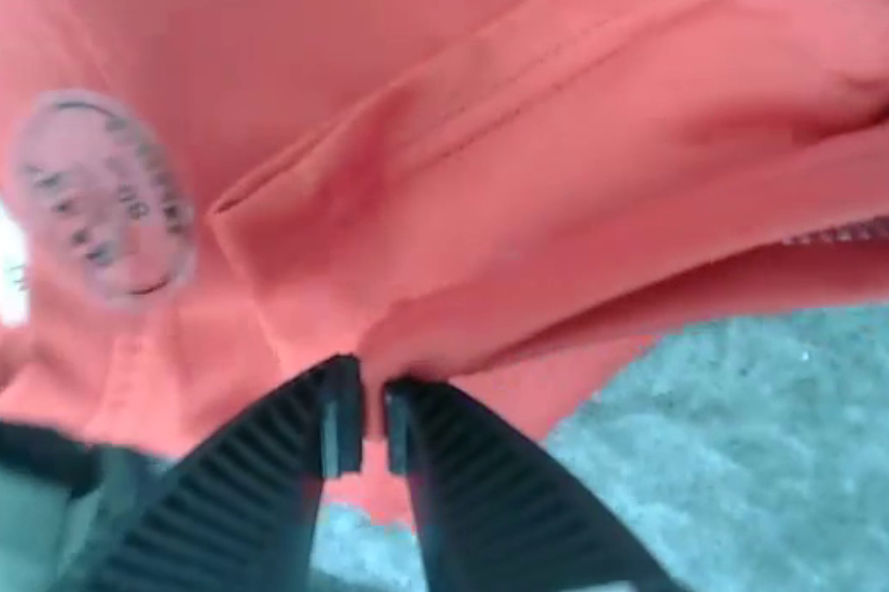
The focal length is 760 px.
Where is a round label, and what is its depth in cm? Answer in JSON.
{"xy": [97, 194], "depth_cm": 12.8}
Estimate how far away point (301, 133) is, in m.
0.136
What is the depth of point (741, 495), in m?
0.169
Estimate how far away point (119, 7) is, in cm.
13.0
